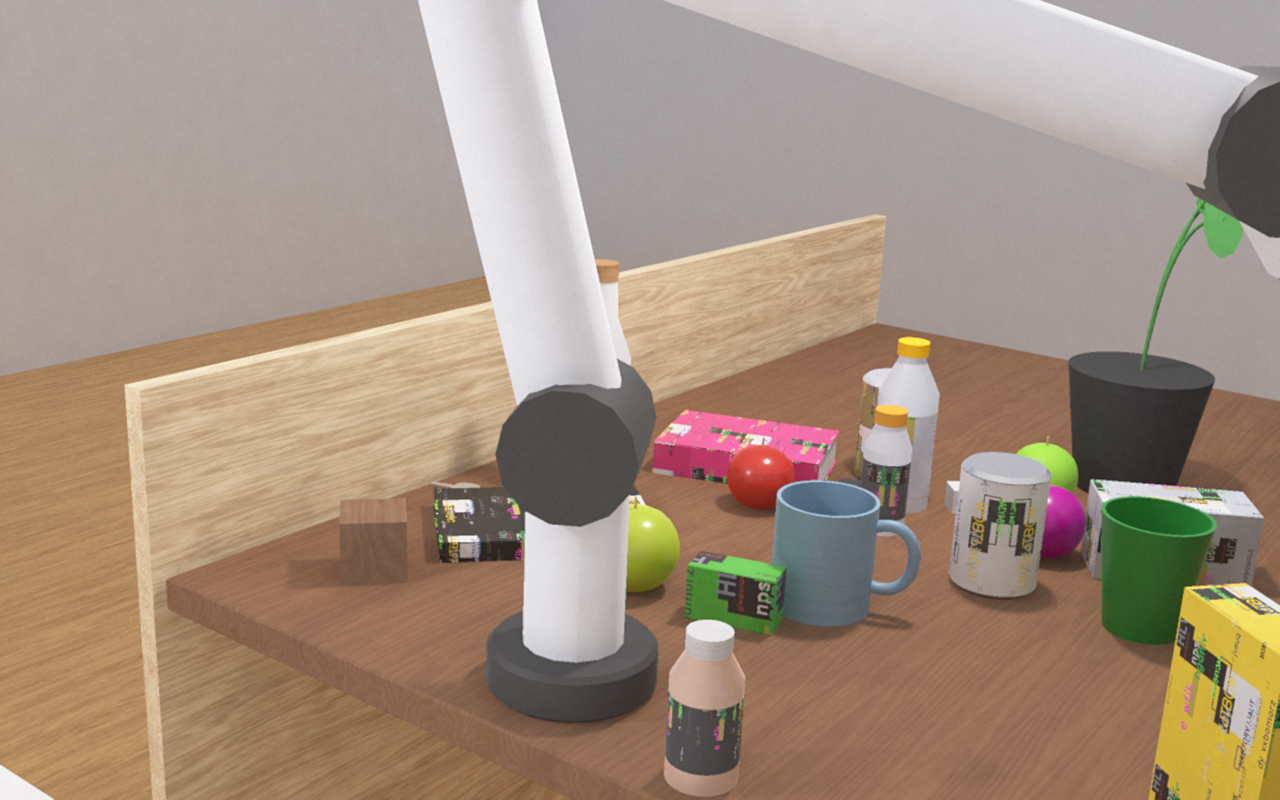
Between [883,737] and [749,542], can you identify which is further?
[749,542]

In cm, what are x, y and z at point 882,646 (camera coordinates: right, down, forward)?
(19.0, 19.3, 108.3)

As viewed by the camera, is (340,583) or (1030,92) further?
(340,583)

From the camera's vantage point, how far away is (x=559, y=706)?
3.097 ft

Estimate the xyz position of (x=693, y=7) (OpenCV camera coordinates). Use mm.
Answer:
(33, -241, 850)

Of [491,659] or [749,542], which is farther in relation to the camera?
[749,542]

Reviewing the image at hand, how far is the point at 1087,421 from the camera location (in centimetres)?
141.3

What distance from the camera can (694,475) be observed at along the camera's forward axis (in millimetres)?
1429

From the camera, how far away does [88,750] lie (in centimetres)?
209.5

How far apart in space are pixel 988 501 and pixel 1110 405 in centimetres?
30.3

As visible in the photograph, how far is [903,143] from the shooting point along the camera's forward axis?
4.635 m

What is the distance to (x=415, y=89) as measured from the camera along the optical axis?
498.7 cm

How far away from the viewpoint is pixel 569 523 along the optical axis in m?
0.916

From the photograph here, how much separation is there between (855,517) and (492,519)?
0.343 metres

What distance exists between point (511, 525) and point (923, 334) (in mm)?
1021

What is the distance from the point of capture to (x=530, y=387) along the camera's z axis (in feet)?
2.999

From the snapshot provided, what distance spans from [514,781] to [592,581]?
29.67 inches
